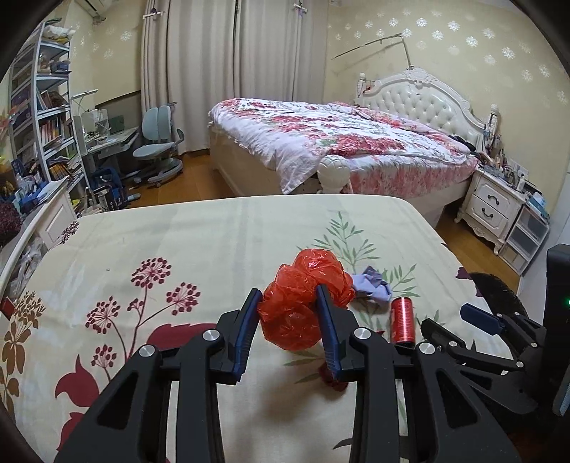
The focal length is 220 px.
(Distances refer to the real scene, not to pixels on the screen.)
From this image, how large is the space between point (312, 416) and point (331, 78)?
12.149ft

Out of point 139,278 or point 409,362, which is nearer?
point 409,362

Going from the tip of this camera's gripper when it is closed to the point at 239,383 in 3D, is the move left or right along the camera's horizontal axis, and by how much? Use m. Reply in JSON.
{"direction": "left", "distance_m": 0.038}

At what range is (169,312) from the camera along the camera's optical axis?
7.72 inches

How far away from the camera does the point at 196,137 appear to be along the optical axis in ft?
7.864

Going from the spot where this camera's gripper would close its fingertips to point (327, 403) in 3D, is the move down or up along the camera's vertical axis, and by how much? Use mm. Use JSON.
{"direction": "down", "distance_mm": 96}

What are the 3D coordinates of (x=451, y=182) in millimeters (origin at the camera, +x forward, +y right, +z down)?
(1103, 1090, -373)

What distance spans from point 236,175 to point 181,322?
1382mm

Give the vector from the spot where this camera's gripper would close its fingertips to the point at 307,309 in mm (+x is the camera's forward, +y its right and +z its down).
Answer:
(-21, 11, 2)

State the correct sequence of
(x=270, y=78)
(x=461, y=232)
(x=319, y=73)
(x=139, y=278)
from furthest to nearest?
(x=319, y=73) > (x=270, y=78) > (x=461, y=232) > (x=139, y=278)

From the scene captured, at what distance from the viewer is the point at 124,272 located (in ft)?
0.760

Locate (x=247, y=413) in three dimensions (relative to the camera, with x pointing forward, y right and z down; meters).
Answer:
(0.128, -0.030, 0.134)

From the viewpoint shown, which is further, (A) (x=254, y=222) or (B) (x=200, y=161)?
(B) (x=200, y=161)

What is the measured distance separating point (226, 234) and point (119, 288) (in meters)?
0.168

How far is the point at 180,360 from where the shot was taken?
0.208ft

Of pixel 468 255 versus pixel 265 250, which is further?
pixel 468 255

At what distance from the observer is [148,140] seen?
1.952 metres

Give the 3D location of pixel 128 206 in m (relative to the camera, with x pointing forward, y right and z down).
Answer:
(1.561, -1.406, -0.294)

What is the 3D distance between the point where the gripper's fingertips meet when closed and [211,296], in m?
0.120

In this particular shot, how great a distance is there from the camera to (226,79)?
6.856 ft

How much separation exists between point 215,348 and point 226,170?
74.33 inches

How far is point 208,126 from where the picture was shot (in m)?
1.790

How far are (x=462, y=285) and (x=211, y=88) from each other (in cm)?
288.1

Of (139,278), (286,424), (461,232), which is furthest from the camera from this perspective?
(461,232)

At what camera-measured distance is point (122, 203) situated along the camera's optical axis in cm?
146.4

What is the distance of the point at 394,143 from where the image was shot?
0.840 meters

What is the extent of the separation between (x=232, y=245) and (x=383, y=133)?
111.6 cm
